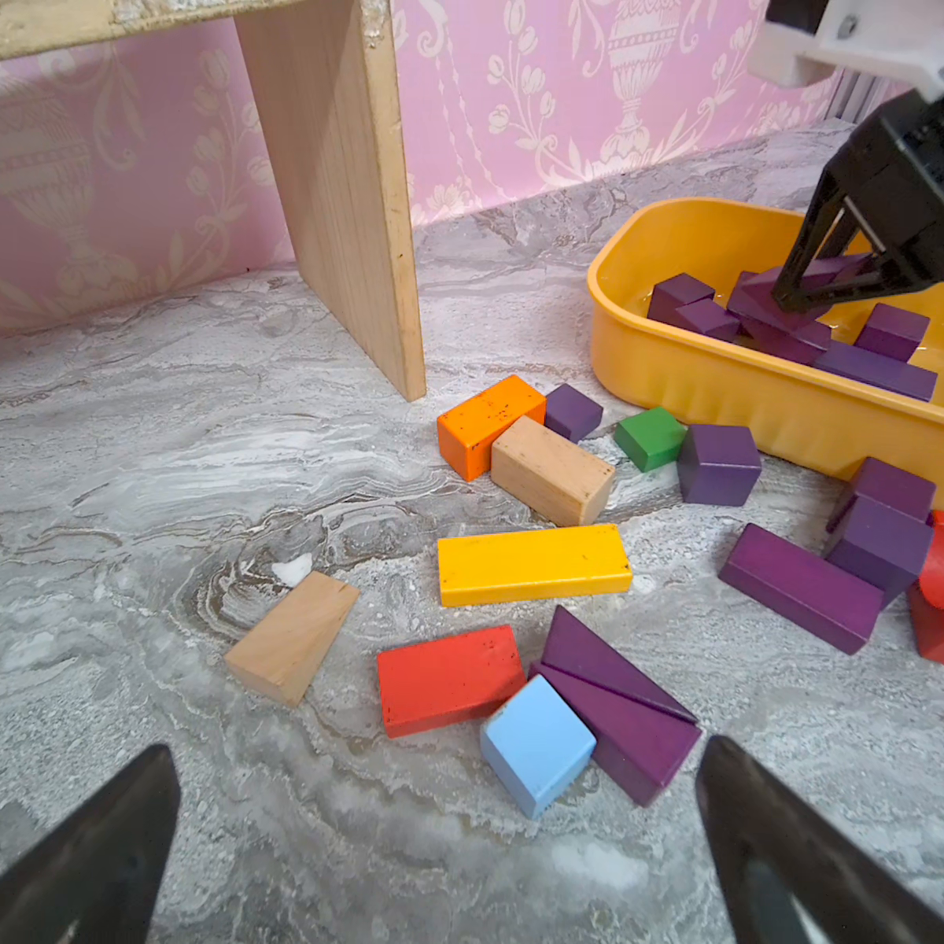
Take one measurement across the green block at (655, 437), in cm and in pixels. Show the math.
True span ≈ 3.7 cm
Endpoints: (623, 450), (684, 426)
Apparent span = √((684 − 623)² + (450 − 426)²) = 66 px
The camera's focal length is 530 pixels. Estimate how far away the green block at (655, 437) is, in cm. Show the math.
Distance from the camera = focal length × true span ÷ apparent span = 530 × 3.7 ÷ 66 = 29.7 cm
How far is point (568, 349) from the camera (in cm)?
38.1
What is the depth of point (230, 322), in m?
0.434
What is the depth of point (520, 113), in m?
0.527
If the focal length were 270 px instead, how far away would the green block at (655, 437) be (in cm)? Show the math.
Distance from the camera = focal length × true span ÷ apparent span = 270 × 3.7 ÷ 66 = 15.1 cm
